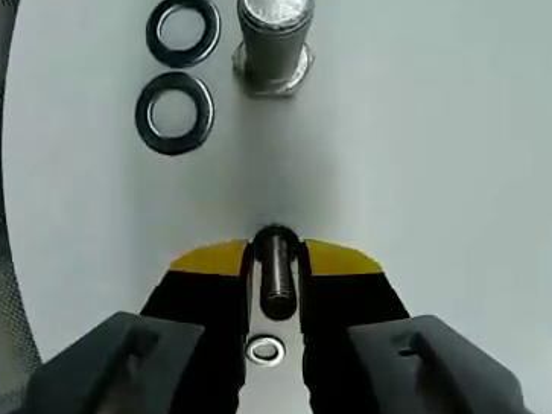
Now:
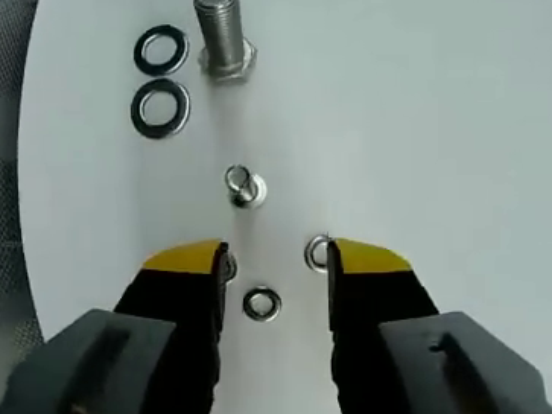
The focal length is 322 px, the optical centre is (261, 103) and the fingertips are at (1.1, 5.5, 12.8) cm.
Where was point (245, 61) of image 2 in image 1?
[297, 75]
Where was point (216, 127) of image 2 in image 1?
[244, 148]
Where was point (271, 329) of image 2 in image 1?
[275, 370]
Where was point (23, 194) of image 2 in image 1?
[7, 185]
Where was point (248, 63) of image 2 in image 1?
[300, 77]
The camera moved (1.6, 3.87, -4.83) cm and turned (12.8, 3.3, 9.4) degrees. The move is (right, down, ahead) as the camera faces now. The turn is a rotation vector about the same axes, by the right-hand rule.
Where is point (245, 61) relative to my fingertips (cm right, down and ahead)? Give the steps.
In image 1: (297, 75)
Lens distortion: small
Corrected for the turn = (297, 75) rotated by (-12.8, -3.3, -9.4) degrees = (279, 143)
Disparity in y = 143 − 61 = 82 px
Pixels from centre = 143 − 103 = 40 px
Depth = (focal length × move down − pixels from centre × move ahead) ÷ disparity = (322 × 3.87 − 40 × (-4.83)) ÷ 82 = (1246.14 − (-193.2)) ÷ 82 = 1439.34 ÷ 82 = 17.6 cm
Right of the camera = (x − centre x) × depth ÷ focal length = (245 − 261) × 17.6 ÷ 322 = -0.9 cm
Down from the camera = (y − centre y) × depth ÷ focal length = (61 − 103) × 17.6 ÷ 322 = -2.3 cm
Offset = (right, down, depth) − fingertips = (-0.9, -2.3, 17.6) − (1.1, 5.5, 12.8) = (-2.0, -7.8, 4.8) cm
If I closed now, would that point be between the fingertips? no
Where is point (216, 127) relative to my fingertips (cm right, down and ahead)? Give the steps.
In image 1: (244, 148)
Lens distortion: small
Corrected for the turn = (244, 148) rotated by (-12.8, -3.3, -9.4) degrees = (238, 229)
Disparity in y = 229 − 127 = 102 px
Pixels from centre = 229 − 103 = 126 px
Depth = (focal length × move down − pixels from centre × move ahead) ÷ disparity = (322 × 3.87 − 126 × (-4.83)) ÷ 102 = (1246.14 − (-608.58)) ÷ 102 = 1854.72 ÷ 102 = 18.2 cm
Right of the camera = (x − centre x) × depth ÷ focal length = (216 − 261) × 18.2 ÷ 322 = -2.5 cm
Down from the camera = (y − centre y) × depth ÷ focal length = (127 − 103) × 18.2 ÷ 322 = 1.4 cm
Offset = (right, down, depth) − fingertips = (-2.5, 1.4, 18.2) − (1.1, 5.5, 12.8) = (-3.6, -4.1, 5.4) cm
If I closed now, would that point be between the fingertips? no
